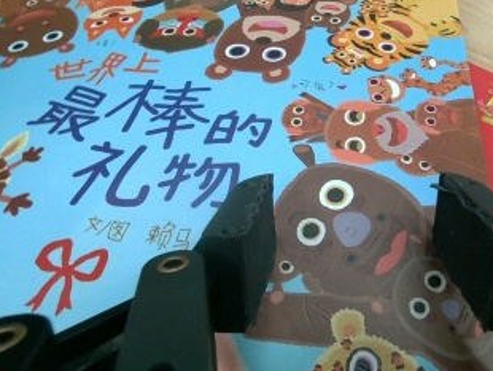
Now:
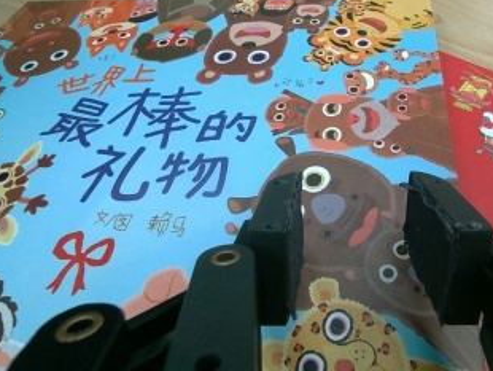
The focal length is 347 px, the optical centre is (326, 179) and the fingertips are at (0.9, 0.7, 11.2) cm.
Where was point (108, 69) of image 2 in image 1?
[108, 55]
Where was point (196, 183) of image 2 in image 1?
[203, 191]
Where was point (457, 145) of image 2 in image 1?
[488, 165]
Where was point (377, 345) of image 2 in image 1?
out of view
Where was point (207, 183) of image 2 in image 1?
[216, 192]
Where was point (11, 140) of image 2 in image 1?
out of view
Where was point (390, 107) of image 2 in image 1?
[418, 119]
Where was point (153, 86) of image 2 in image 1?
[157, 78]
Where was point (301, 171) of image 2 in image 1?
[321, 184]
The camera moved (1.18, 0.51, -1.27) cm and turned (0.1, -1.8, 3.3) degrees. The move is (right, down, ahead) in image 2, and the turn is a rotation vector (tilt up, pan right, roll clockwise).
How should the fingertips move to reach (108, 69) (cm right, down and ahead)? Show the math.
Same point in image 1: (108, 55)
Lens distortion: small
Without the rotation = (108, 55) rotated by (-0.1, 1.8, -3.3) degrees = (116, 70)
Parallax in x = 116 − 108 = 8 px, too small to triangulate
Depth by eye ≈ 18.2 cm
Right of the camera ≈ -11.6 cm
Down from the camera ≈ -5.8 cm
From the fingertips = (right, down, depth) − fingertips = (-11.6, -5.8, 18.2) − (0.9, 0.7, 11.2) = (-12.5, -6.5, 7.0) cm
Would the fingertips close on that exact spot? no
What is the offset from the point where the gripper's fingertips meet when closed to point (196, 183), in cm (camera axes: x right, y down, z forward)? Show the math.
Same point in image 1: (203, 191)
Lens distortion: small
Without the rotation = (203, 191) rotated by (-0.1, 1.8, -3.3) degrees = (216, 198)
Parallax in x = 216 − 196 = 20 px
Pixels from centre = 216 − 326 = -110 px
Depth = (focal length × move right − pixels from centre × move ahead) ÷ parallax = (347 × 1.18 − (-110) × (-1.27)) ÷ 20 = (409.46 − 139.7) ÷ 20 = 269.76 ÷ 20 = 13.5 cm
Right of the camera = (x − centre x) × depth ÷ focal length = (196 − 326) × 13.5 ÷ 347 = -5.1 cm
Down from the camera = (y − centre y) × depth ÷ focal length = (183 − 179) × 13.5 ÷ 347 = 0.2 cm
From the fingertips = (right, down, depth) − fingertips = (-5.1, 0.2, 13.5) − (0.9, 0.7, 11.2) = (-6.0, -0.5, 2.3) cm
Would the fingertips close on that exact spot? no
